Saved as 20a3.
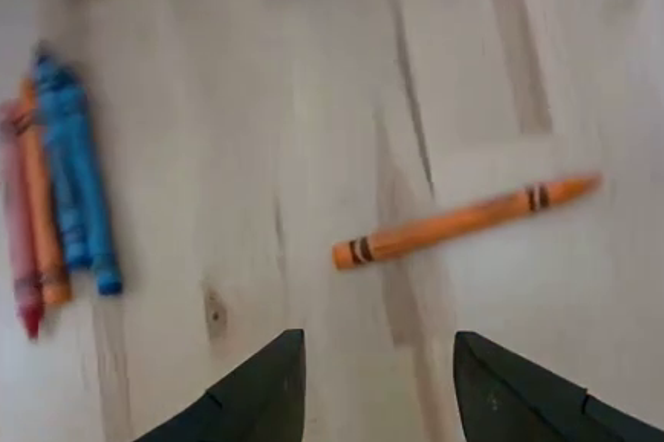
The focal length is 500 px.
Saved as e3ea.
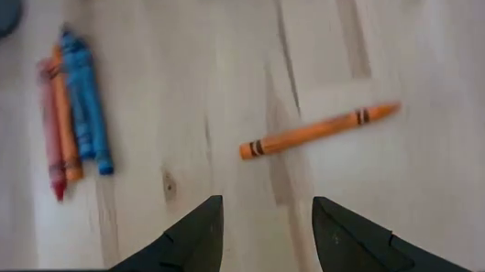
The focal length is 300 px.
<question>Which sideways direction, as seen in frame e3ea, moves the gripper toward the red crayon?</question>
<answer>Left.</answer>
